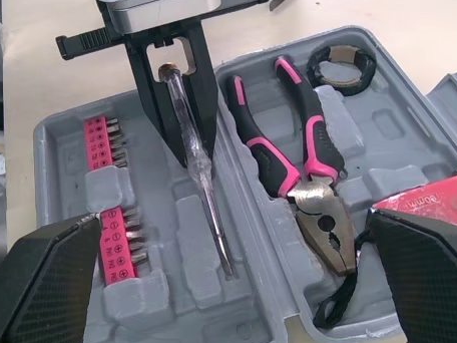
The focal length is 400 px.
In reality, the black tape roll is 45 mm wide.
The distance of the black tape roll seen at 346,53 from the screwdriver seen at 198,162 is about 139 mm.
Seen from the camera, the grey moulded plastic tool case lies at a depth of 203 mm.
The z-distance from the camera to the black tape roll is 282 mm.
